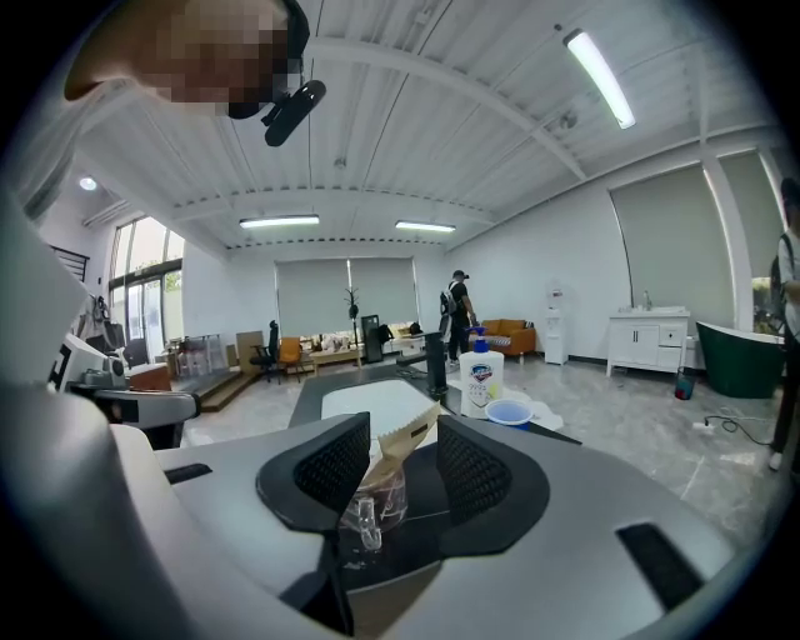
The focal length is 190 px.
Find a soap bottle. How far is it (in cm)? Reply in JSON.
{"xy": [481, 365], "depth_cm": 34.4}
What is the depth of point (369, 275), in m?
4.551
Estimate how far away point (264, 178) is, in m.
1.698
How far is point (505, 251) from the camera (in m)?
3.405
